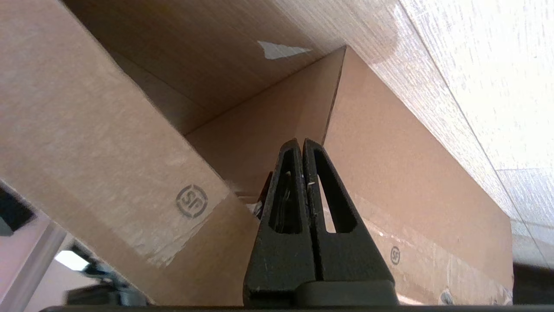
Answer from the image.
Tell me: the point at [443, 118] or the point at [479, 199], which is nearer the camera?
point at [443, 118]

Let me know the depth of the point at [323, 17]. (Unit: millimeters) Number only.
166

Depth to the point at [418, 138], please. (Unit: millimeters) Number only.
211

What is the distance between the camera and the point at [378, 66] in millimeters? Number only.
185

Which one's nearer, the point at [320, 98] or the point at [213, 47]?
point at [320, 98]

